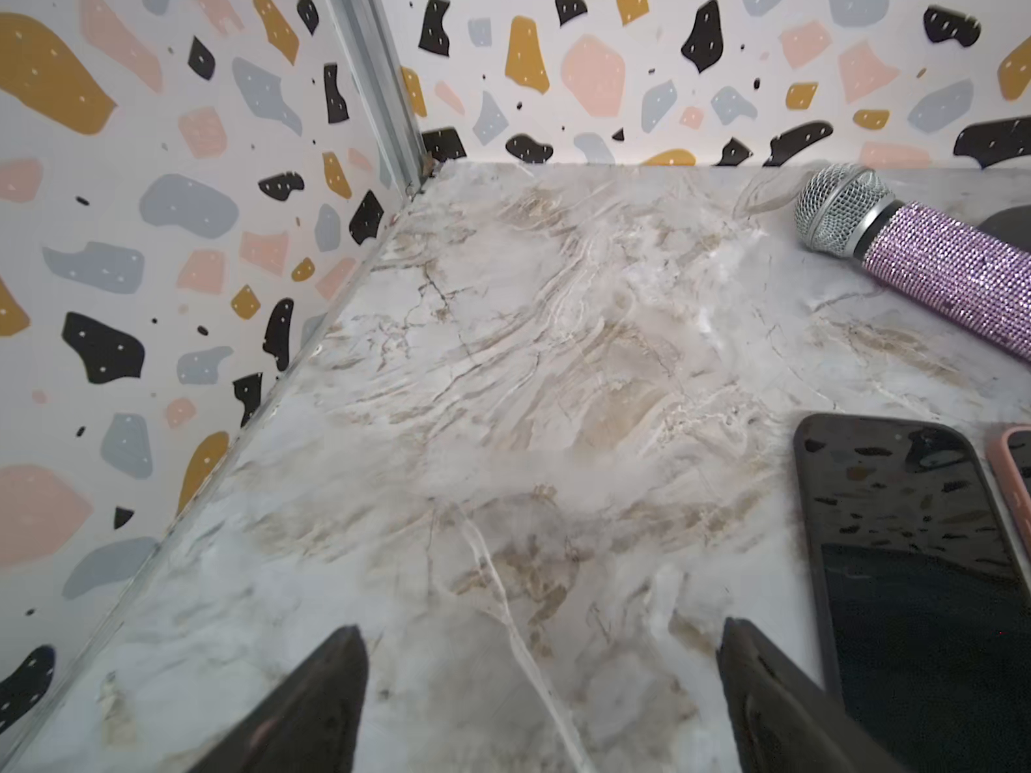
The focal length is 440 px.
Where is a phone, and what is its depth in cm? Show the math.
Pixel: (937, 663)
Edges: (821, 639), (1016, 567)
Apparent size = √((1016 − 821)² + (639 − 567)²) = 208 px
Real size ≈ 8.3 cm
Distance = focal length × real size ÷ apparent size = 440 × 8.3 ÷ 208 = 17.6 cm
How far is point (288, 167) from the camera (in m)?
0.356
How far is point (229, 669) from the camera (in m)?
0.199
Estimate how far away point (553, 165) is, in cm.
42.8
